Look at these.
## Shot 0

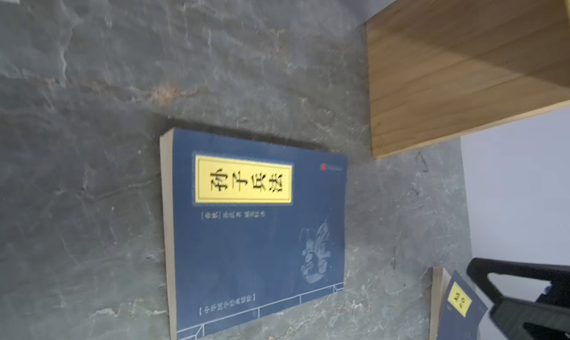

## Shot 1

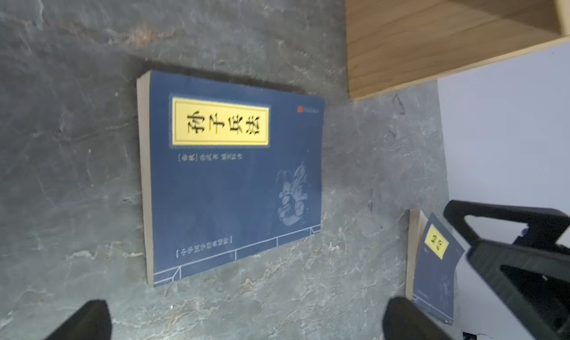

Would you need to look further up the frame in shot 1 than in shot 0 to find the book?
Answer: yes
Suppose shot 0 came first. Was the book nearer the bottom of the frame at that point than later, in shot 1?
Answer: yes
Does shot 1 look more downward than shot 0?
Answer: yes
